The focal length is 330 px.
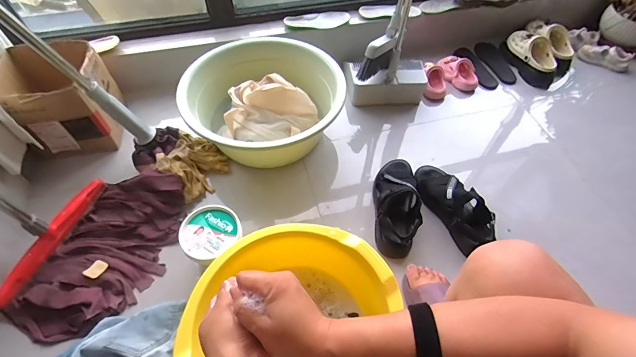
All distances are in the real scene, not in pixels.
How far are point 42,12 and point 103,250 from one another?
96.3cm

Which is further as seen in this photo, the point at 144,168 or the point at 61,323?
the point at 144,168

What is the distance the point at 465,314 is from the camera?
0.974 feet

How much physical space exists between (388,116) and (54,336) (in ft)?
3.82

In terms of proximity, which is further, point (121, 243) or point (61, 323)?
point (121, 243)

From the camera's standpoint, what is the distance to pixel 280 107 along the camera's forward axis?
0.95m

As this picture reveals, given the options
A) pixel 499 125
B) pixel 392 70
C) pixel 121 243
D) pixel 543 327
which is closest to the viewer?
pixel 543 327

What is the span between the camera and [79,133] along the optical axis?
3.127 ft

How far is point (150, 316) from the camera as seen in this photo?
0.67 m

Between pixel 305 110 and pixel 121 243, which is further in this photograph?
pixel 305 110

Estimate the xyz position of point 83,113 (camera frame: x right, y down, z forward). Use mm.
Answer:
(-643, -178, 903)

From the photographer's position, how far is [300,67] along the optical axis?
1064 mm

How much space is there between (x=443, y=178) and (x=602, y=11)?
1209 mm

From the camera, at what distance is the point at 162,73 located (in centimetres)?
120.7

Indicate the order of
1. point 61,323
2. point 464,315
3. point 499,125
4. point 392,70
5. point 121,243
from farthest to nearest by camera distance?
point 499,125 > point 392,70 > point 121,243 > point 61,323 > point 464,315

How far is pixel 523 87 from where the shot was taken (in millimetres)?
1282

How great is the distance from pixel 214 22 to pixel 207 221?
0.75m

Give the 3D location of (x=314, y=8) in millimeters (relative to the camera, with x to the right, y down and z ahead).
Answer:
(-12, -622, 1203)

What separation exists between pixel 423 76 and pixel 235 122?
25.36 inches

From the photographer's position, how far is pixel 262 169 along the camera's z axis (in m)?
1.01

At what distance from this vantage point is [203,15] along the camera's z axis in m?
1.14

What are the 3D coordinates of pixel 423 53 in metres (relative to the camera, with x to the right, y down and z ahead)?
(0.513, -0.609, 1.606)

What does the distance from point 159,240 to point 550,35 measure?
1.59m
